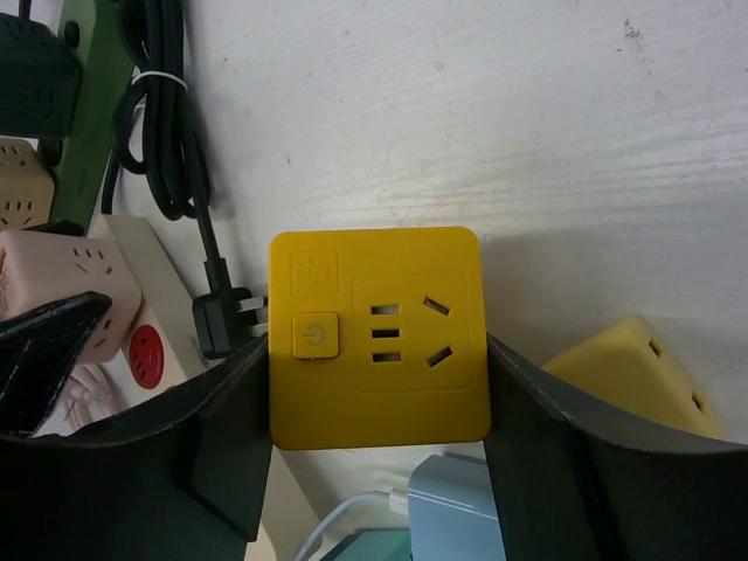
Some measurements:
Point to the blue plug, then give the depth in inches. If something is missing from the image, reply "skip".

450,514, 6.5 inches

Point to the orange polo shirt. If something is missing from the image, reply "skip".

skip

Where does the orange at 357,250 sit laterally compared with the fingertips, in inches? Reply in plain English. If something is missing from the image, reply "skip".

skip

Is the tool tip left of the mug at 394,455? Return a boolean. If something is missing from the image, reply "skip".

skip

